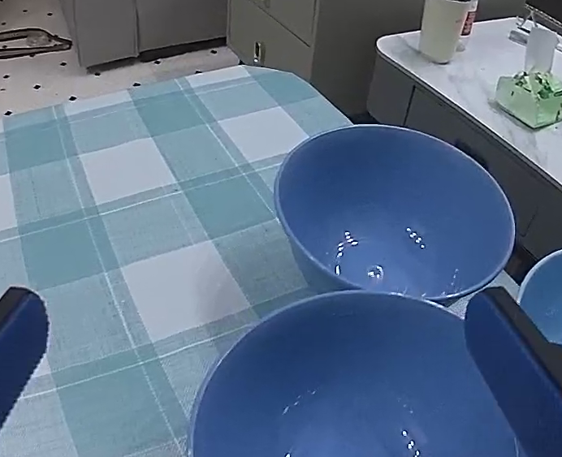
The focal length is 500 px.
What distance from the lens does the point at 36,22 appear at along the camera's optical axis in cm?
162.9

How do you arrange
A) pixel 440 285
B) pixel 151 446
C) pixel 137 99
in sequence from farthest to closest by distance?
pixel 137 99 → pixel 440 285 → pixel 151 446

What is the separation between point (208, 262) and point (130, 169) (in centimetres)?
13.6

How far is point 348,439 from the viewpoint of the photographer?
282 mm

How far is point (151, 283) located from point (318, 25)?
72.5 cm

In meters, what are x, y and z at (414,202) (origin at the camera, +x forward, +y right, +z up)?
(0.393, 0.108, 0.019)

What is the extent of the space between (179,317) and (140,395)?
0.068 meters

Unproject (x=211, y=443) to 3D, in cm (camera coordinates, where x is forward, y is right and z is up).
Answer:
(21.7, -3.1, -10.2)

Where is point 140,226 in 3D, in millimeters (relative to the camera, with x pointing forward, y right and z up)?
(408, -117, 0)

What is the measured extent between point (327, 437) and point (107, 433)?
13.5cm

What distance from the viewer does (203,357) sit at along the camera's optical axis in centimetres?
33.2

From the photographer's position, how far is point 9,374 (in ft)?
0.292

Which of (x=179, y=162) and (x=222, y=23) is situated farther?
(x=222, y=23)

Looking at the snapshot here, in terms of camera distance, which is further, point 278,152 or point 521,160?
point 521,160

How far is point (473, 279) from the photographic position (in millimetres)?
322

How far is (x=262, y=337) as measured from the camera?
25.4cm

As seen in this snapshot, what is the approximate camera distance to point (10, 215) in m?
0.397

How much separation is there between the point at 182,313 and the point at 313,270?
11.4 centimetres

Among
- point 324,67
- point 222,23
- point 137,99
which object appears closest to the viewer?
point 137,99

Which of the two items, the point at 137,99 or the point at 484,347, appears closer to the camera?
the point at 484,347

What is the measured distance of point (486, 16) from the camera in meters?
1.134

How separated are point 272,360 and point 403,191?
19.7 centimetres

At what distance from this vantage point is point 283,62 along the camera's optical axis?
3.583ft
